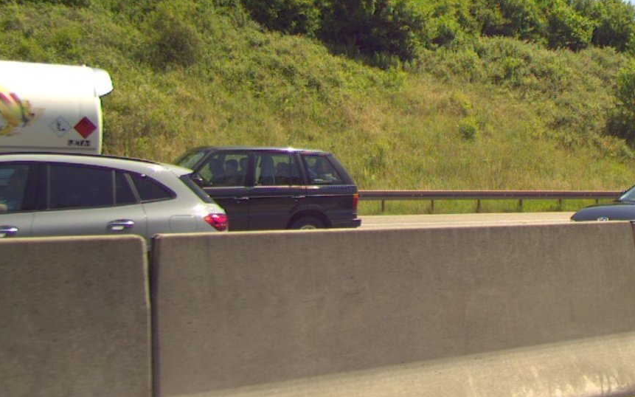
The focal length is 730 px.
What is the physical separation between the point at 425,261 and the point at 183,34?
29.9 metres

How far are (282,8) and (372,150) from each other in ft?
40.7

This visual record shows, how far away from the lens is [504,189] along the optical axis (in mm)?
26200

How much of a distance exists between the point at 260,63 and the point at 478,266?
2905cm

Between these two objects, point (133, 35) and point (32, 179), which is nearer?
point (32, 179)

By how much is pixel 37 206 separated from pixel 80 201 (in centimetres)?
33

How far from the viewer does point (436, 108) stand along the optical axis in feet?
117

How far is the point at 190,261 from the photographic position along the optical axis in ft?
12.5

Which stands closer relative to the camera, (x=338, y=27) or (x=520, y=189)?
(x=520, y=189)

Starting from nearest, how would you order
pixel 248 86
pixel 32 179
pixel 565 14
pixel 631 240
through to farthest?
pixel 631 240 < pixel 32 179 < pixel 248 86 < pixel 565 14

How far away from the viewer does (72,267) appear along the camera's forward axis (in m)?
3.51

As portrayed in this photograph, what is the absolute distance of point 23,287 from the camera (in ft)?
11.2

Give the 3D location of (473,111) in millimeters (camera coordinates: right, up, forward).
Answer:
(7778, 4145, 35597)

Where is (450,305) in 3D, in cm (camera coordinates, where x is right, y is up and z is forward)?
(82, -63, 443)

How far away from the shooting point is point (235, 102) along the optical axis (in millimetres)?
29792

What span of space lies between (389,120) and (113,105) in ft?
64.6

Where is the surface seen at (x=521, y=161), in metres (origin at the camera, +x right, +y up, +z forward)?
(9.28, 1.62, 32.20)

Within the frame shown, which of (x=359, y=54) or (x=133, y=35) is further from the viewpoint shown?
(x=359, y=54)

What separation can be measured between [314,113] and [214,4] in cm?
948

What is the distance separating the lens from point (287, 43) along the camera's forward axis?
34824 millimetres

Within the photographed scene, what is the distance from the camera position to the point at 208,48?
32.8 meters

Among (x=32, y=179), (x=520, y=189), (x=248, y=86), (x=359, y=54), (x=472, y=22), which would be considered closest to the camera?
(x=32, y=179)

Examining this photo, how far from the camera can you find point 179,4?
106 feet
